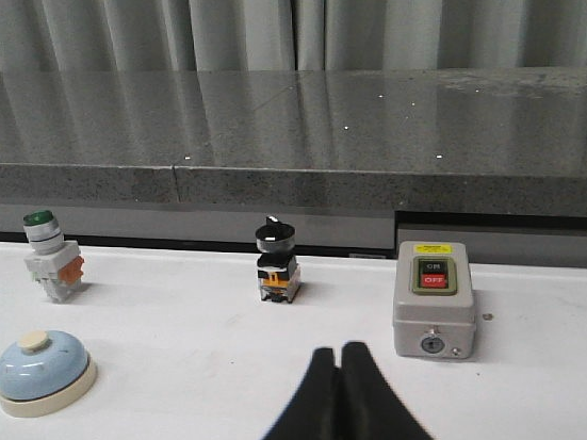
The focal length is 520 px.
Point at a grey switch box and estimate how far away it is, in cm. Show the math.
Position in the image: (435, 310)
Endpoints: (394, 298), (473, 301)
Apparent span = √((473 - 394)² + (301 - 298)²) = 79 px
Physical span ≈ 5.5 cm
Distance = focal length × physical span / apparent span = 520 × 5.5 / 79 = 36.2 cm
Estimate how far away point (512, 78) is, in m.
0.90
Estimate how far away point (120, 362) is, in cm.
40.6
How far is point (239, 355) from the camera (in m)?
0.41
